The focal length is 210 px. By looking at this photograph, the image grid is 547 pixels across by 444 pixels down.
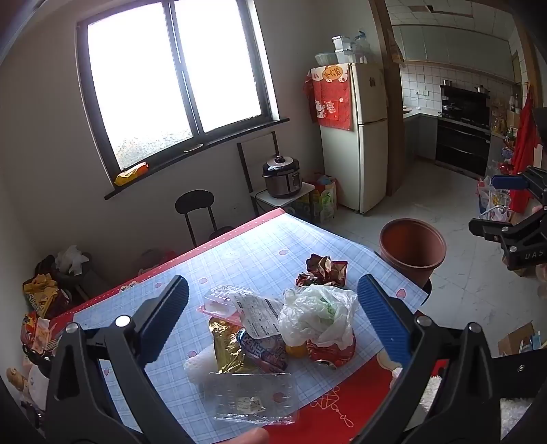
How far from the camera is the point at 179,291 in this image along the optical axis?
3.99 inches

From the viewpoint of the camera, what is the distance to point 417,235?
0.70 metres

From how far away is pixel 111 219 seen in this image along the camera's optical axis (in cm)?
112.4

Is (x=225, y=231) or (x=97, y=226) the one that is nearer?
(x=97, y=226)

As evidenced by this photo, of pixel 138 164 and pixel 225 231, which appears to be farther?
pixel 225 231

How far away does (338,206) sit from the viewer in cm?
211.8

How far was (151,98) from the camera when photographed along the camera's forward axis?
113.9 cm

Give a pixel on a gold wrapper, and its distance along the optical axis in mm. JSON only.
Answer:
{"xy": [227, 349], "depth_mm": 367}

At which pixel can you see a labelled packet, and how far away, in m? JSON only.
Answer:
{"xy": [260, 311], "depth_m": 0.421}

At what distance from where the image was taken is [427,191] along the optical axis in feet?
6.70

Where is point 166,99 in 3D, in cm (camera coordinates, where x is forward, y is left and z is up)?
(121.2, 78.6, 87.4)

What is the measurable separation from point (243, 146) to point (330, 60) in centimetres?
106.3

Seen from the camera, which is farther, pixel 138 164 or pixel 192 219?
pixel 192 219

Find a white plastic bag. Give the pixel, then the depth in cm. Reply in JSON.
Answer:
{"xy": [318, 315], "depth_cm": 33.8}

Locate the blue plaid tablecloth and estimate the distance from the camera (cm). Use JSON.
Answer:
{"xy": [239, 253], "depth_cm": 70.6}

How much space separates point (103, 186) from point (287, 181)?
1.29 meters

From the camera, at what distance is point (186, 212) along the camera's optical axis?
3.936 feet

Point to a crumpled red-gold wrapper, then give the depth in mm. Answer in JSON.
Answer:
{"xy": [323, 271], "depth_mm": 514}

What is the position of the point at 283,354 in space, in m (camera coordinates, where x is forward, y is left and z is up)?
(0.381, -0.021, -0.288)

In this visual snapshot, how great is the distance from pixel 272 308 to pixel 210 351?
17.5 centimetres

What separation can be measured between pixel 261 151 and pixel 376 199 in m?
1.25

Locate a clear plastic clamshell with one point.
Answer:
(249, 398)

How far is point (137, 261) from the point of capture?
4.375ft
